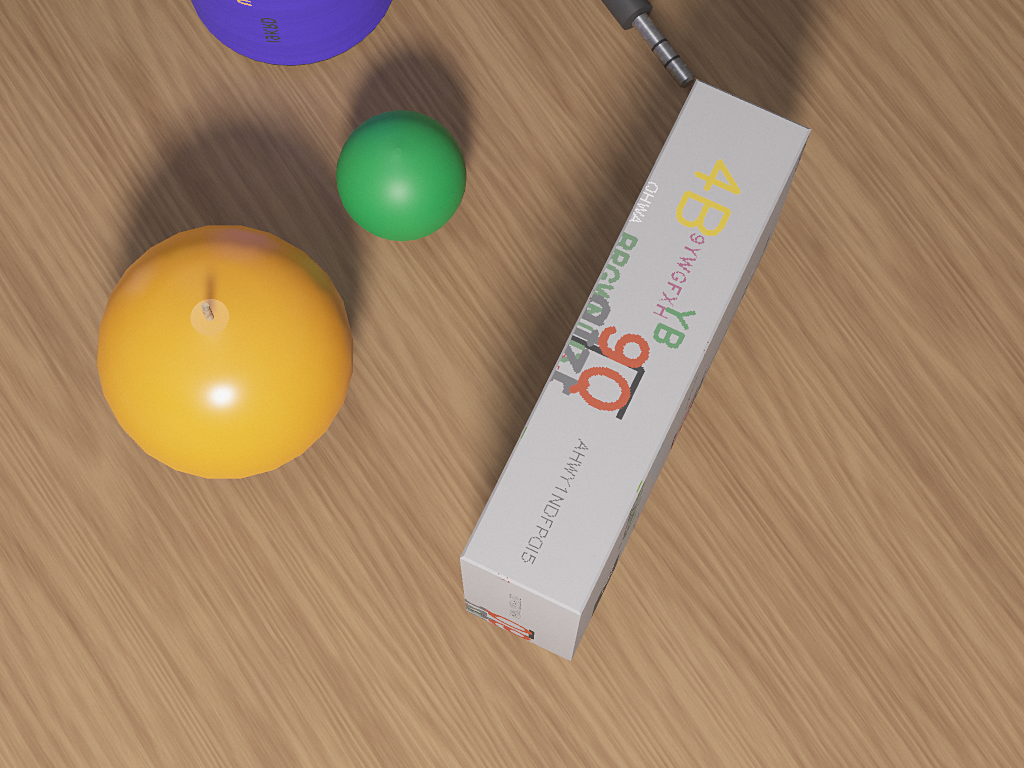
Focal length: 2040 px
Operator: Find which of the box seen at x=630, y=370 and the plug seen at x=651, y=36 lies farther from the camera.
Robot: the plug
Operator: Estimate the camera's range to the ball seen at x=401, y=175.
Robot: 65.0 centimeters
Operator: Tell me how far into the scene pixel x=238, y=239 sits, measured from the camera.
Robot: 62.1 centimeters
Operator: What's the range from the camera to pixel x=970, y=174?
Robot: 69.4 centimeters
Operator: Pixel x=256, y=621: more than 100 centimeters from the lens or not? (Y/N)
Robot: N
